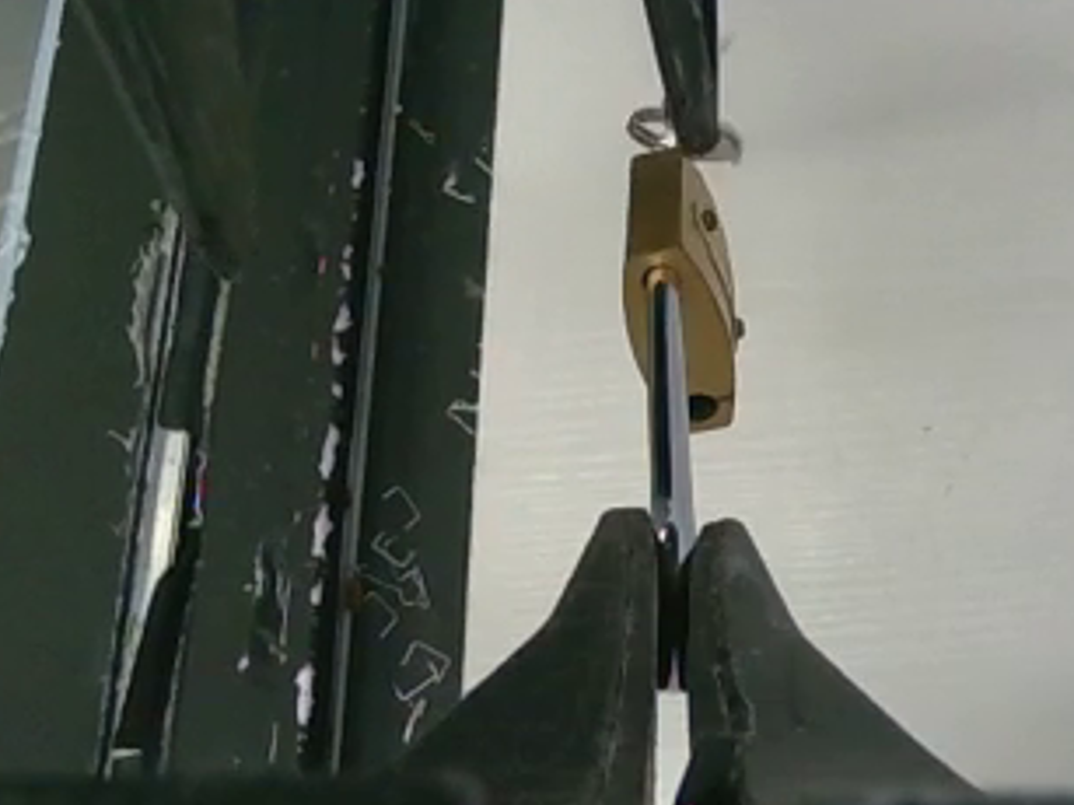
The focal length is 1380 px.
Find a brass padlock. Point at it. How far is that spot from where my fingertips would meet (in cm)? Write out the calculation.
Where the fingertips would meet: at (681, 555), depth ~ 14.9 cm
Brass padlock: at (680, 246), depth ~ 17.1 cm
Forward = object depth - fingertip depth = 17.1 - 14.9 = 2.2 cm
Right of the fingertips ~ 0.0 cm
Down from the fingertips ~ -3.6 cm
Straight-line distance = sqrt(forward**2 + right**2 + down**2) = sqrt(2.2**2 + 0.0**2 + (-3.6)**2) = 4.2 cm
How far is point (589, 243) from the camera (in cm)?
41.0
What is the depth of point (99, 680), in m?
0.389
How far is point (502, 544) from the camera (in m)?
0.382
